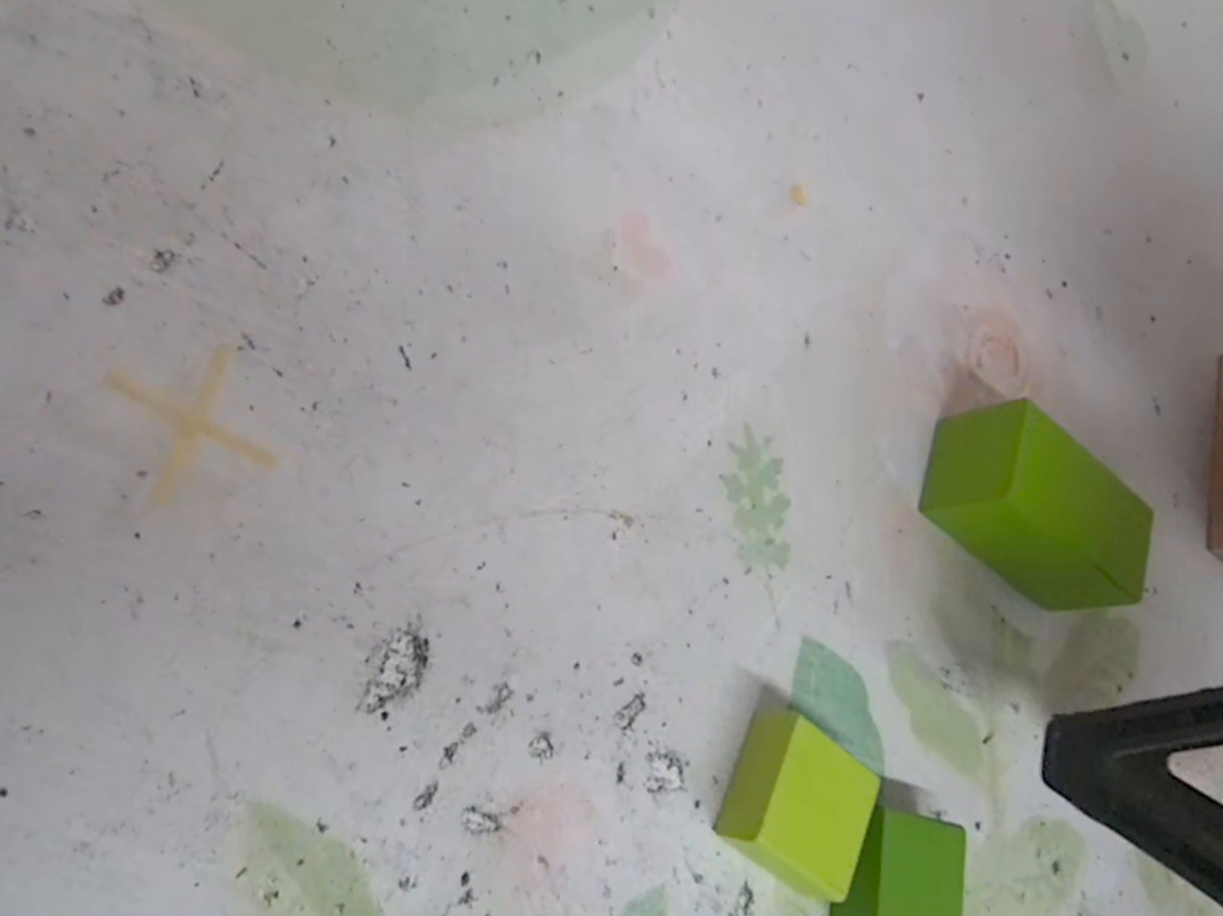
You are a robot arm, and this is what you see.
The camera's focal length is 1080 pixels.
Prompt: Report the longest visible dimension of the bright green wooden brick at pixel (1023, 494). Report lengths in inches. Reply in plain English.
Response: Physically, the bright green wooden brick at pixel (1023, 494) is about 2.8 inches in length.

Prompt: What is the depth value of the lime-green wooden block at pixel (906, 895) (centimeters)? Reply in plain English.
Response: From where the picture was taken, the lime-green wooden block at pixel (906, 895) is about 25.9 centimeters away.

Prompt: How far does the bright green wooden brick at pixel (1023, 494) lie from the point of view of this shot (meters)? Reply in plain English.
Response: In this image, the depth of the bright green wooden brick at pixel (1023, 494) is roughly 0.282 meters.

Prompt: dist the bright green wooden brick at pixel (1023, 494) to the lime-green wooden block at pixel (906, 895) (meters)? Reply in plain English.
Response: Measured in 3D, the distance from the bright green wooden brick at pixel (1023, 494) to the lime-green wooden block at pixel (906, 895) is 0.100 meters.

